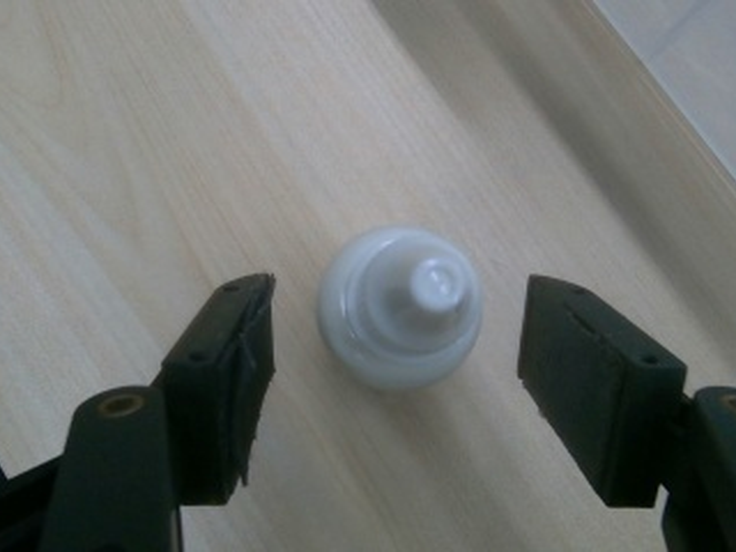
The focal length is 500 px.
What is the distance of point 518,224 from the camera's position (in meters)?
0.144

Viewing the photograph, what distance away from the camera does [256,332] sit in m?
0.084

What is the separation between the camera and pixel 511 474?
137 mm

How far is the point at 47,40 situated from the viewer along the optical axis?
0.142 m

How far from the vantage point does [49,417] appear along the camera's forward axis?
0.427 feet

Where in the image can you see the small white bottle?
(401,318)

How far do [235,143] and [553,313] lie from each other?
0.099 metres

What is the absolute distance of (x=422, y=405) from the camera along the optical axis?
0.449 ft

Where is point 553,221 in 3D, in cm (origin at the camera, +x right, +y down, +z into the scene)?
(5.3, -1.6, 14.5)

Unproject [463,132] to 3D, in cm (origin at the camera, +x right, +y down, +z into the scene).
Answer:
(2.8, -4.2, 14.6)

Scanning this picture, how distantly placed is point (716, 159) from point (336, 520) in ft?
0.494

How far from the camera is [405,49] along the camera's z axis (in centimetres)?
14.8

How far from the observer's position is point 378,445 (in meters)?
0.135

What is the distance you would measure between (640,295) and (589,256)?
0.059ft

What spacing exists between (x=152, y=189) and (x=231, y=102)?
3.4 cm
